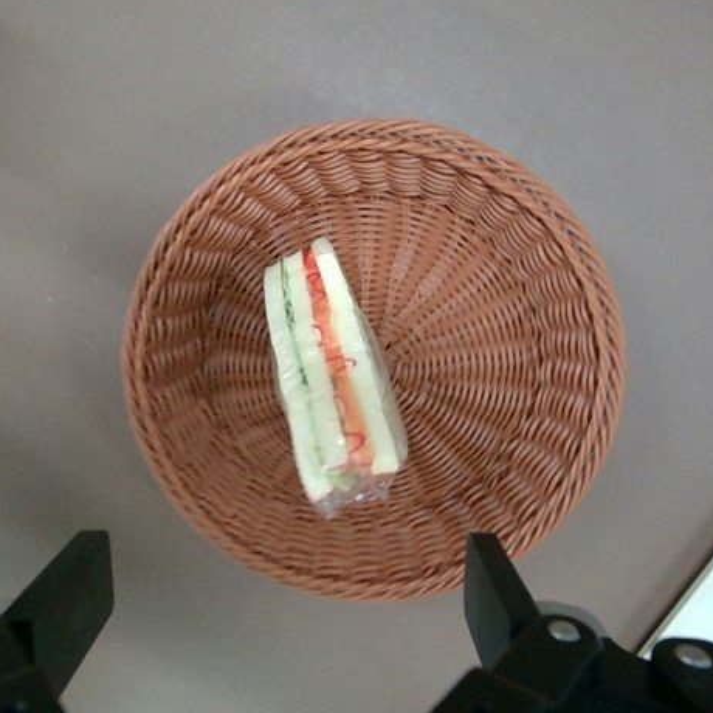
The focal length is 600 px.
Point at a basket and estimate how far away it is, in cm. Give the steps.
Position in the image: (520, 278)
Endpoints: (155, 473), (593, 244)
Span in the image = √((593 − 155)² + (473 − 244)²) = 494 px
Physical span ≈ 29.0 cm
Distance = focal length × physical span / span in the image = 600 × 29.0 / 494 = 35.2 cm
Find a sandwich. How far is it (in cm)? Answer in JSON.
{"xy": [332, 385], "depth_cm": 30.7}
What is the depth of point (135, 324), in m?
0.354
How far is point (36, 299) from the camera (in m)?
0.408
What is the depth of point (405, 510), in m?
0.413
